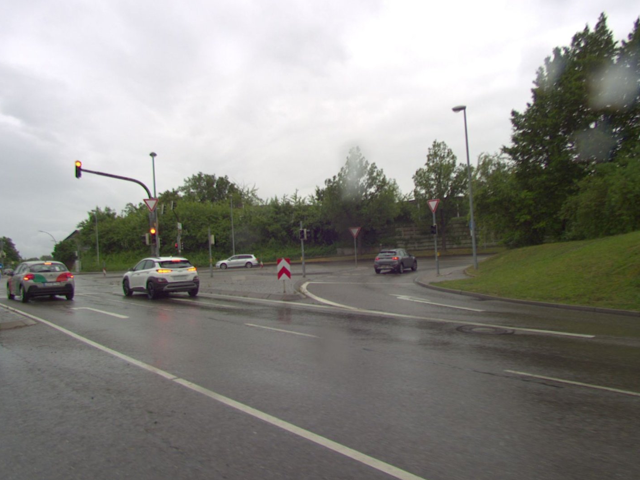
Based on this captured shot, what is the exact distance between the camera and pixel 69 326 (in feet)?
33.9

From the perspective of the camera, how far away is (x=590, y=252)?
588 inches

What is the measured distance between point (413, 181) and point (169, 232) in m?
31.5

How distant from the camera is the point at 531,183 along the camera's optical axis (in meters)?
22.4

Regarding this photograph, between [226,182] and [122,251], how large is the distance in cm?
1922

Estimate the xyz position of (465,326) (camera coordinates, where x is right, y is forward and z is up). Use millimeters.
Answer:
(3137, 9715, -1806)

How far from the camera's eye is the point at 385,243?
56.9 metres

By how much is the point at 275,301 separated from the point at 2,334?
802cm

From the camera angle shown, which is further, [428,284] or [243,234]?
[243,234]

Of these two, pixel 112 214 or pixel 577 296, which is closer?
pixel 577 296

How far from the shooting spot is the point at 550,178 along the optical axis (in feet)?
69.3

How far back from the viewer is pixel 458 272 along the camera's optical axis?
24925 mm

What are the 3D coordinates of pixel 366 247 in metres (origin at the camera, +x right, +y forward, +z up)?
(5.82, 56.43, -0.94)

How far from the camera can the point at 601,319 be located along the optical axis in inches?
461

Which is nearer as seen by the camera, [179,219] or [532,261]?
[532,261]

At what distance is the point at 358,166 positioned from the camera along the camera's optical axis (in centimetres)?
5257

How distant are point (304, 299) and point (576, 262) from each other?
29.5 ft

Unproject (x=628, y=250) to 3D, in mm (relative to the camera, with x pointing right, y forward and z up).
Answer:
(9098, 13329, -293)

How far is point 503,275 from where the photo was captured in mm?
17591

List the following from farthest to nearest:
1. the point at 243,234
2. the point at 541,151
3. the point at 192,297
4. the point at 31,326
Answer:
the point at 243,234 → the point at 541,151 → the point at 192,297 → the point at 31,326

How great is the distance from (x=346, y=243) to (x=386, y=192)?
9.84 meters

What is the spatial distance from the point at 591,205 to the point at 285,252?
42.7m

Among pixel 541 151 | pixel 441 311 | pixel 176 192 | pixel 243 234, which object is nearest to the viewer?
pixel 441 311
